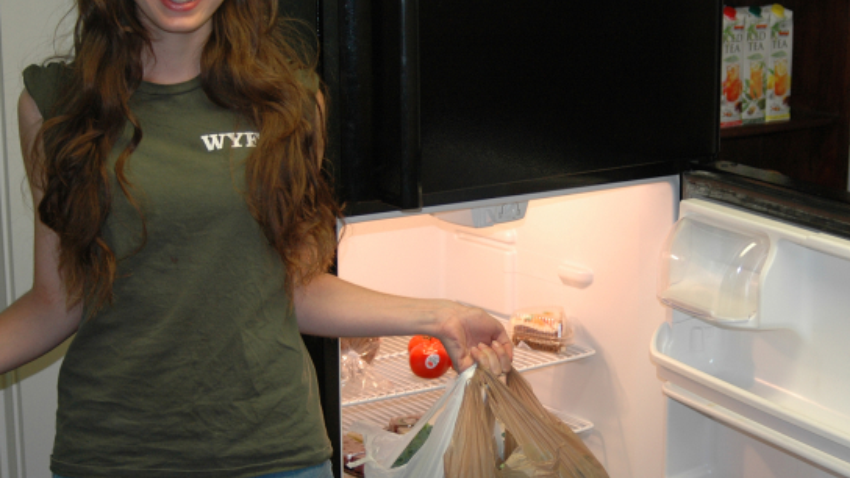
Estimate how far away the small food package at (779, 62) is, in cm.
259.0
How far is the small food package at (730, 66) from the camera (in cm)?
252.1
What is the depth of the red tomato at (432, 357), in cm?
192.4
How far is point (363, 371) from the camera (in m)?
1.92
